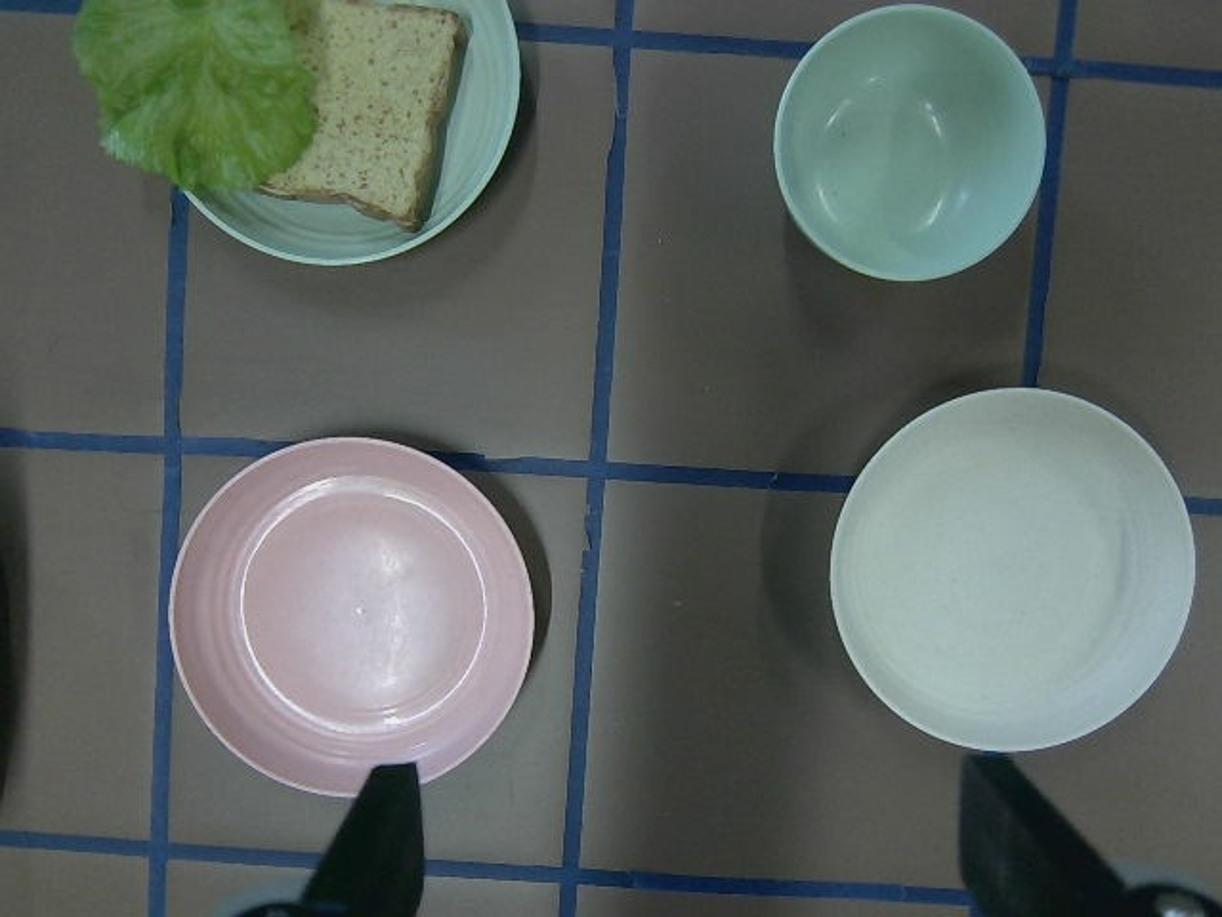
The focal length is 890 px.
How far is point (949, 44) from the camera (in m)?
0.449
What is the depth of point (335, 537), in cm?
50.6
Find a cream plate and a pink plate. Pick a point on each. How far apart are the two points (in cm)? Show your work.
Cream plate: at (1012, 568), depth ≈ 50.0 cm
Pink plate: at (350, 612), depth ≈ 50.9 cm
Offset across the image ≈ 37.8 cm
Depth offset = 50.9 − 50.0 = 0.9 cm
Distance = √(offset across the image² + depth offset²) = √(37.8² + 0.9²) = 37.8 cm
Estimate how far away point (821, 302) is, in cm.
49.9
